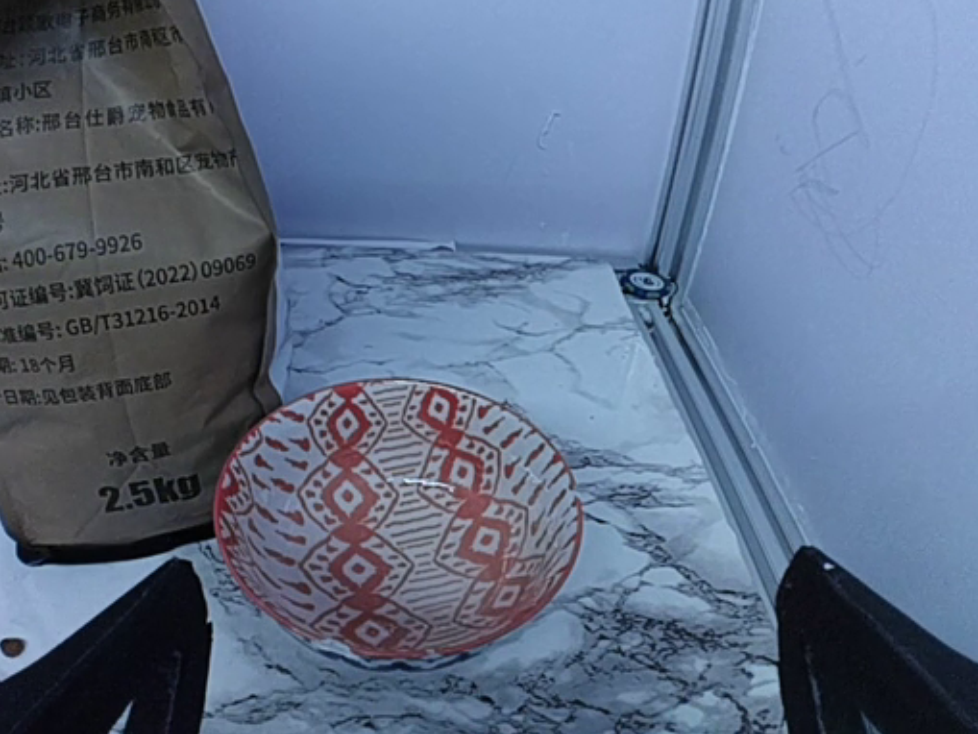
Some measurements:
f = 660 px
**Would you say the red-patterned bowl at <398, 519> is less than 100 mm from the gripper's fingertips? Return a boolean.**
false

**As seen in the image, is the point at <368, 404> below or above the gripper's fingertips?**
above

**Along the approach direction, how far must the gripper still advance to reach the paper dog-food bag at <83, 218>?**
96 mm

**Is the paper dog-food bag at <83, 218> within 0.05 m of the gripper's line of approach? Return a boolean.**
false

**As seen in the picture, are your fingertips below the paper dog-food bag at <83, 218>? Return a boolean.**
true

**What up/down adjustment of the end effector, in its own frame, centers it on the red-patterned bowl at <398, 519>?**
109 mm down

